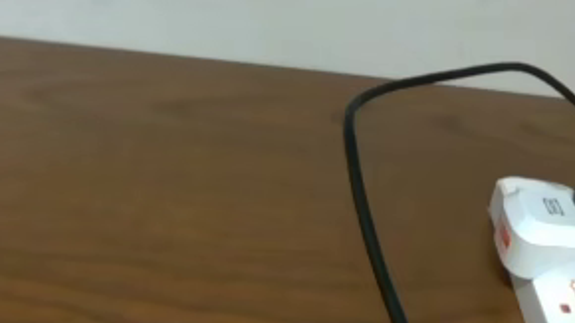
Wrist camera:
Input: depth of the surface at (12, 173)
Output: 44.7cm
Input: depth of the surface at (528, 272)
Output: 34.2cm
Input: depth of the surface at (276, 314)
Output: 33.7cm
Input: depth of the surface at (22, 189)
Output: 43.1cm
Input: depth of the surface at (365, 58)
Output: 60.6cm
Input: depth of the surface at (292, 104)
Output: 55.1cm
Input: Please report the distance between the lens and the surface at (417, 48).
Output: 59.4cm
